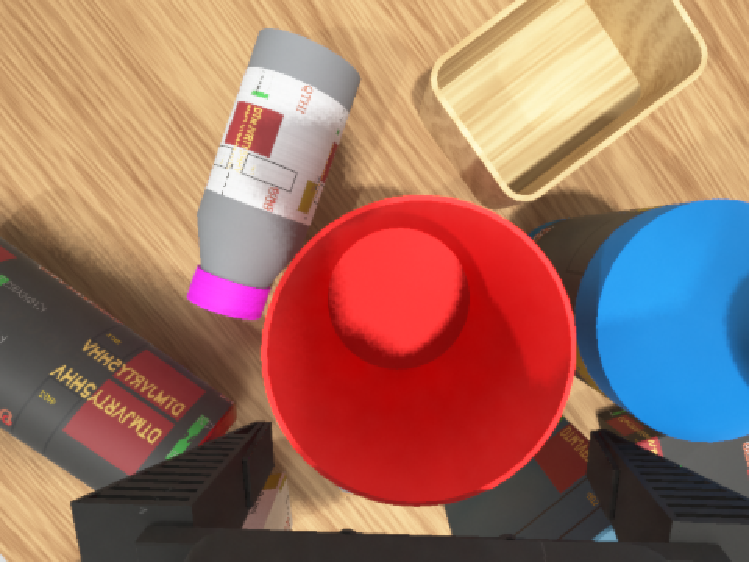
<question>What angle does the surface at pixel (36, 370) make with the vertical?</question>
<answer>Approximately 70 deg</answer>
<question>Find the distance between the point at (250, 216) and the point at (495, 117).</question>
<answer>Approximately 118 millimeters</answer>
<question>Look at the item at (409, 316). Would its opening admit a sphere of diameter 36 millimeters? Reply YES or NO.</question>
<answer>YES</answer>
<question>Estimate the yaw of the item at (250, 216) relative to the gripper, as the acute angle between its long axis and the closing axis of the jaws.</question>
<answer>Approximately 71 deg</answer>
